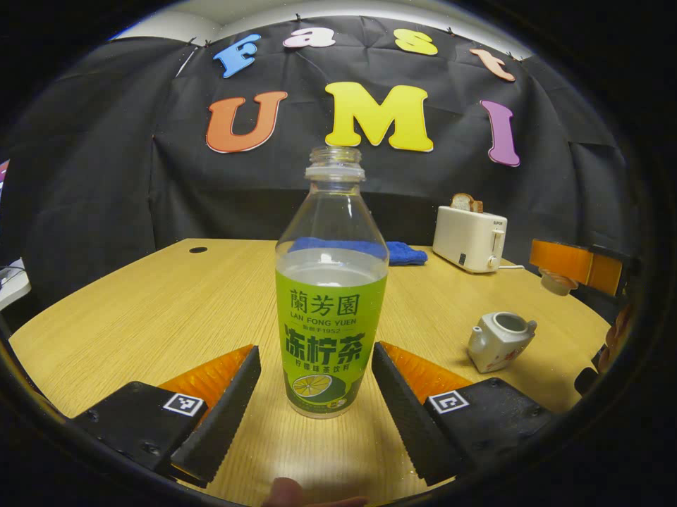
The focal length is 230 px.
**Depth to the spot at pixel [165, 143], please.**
44.8cm

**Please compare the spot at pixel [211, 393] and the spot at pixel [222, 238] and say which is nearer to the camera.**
The spot at pixel [211, 393]

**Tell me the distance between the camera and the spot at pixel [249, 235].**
54.4cm

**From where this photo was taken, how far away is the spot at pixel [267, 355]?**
17.1cm

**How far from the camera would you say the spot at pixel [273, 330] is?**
20.7cm

